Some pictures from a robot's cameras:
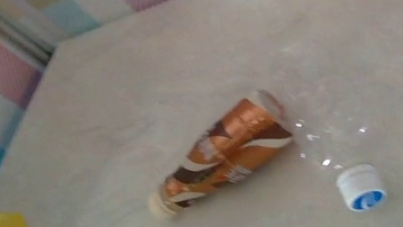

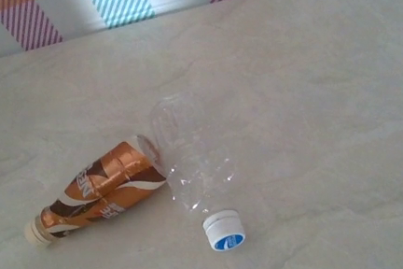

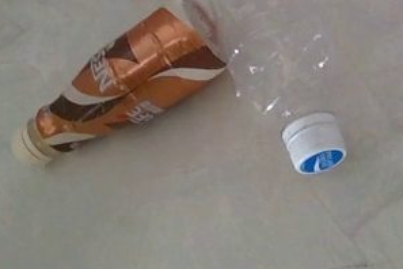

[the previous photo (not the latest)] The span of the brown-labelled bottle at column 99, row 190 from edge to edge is 54 millimeters.
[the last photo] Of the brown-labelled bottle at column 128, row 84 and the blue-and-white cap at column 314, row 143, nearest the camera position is the blue-and-white cap.
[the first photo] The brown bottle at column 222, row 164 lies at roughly 403 millimeters from the camera.
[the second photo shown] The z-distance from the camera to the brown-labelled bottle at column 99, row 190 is 352 millimeters.
